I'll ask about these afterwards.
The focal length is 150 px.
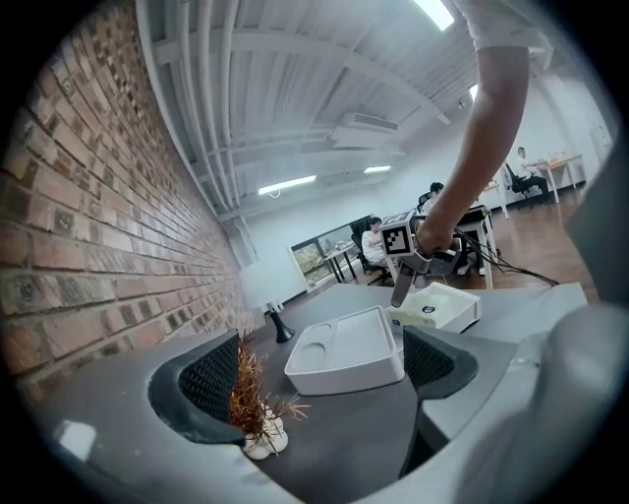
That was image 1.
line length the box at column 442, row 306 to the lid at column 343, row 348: 24 centimetres
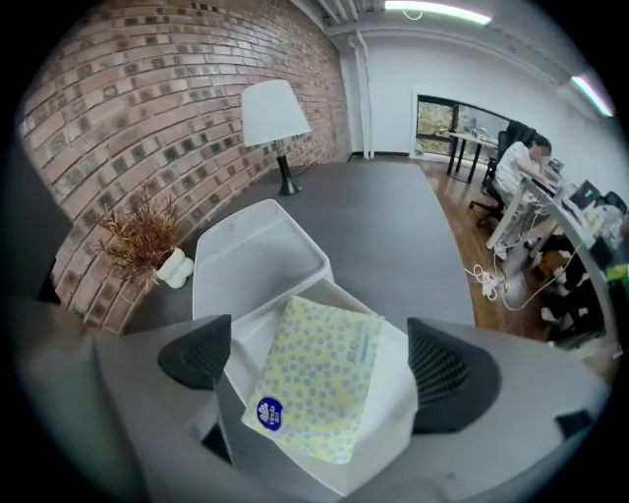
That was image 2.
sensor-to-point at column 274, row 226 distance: 26 centimetres
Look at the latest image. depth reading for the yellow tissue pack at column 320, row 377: 9 centimetres
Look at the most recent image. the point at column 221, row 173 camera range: 55 centimetres
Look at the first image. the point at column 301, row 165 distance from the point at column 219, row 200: 195 centimetres
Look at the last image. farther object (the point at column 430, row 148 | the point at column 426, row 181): The point at column 430, row 148
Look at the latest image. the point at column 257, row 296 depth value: 17 centimetres
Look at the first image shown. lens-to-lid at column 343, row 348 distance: 31 centimetres
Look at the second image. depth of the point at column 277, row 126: 32 centimetres
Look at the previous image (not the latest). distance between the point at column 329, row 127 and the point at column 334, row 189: 204 centimetres
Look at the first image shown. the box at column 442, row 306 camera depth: 26 centimetres
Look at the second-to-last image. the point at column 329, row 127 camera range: 204 centimetres
